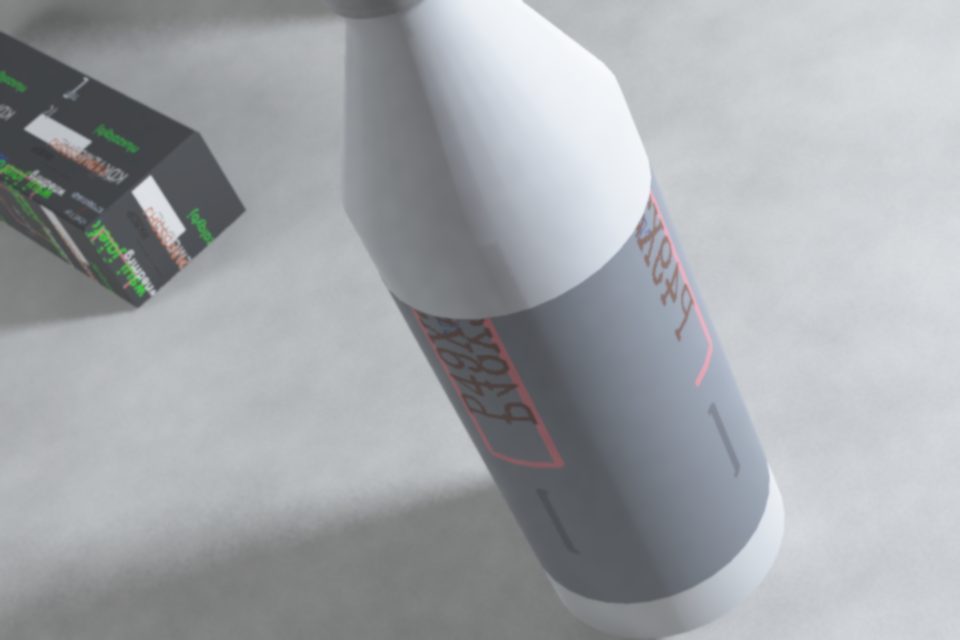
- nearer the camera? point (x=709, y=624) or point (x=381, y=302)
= point (x=709, y=624)
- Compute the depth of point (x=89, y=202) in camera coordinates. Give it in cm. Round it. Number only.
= 60
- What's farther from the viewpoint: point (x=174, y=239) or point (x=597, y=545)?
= point (x=174, y=239)
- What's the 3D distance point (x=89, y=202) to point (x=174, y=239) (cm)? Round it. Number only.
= 3
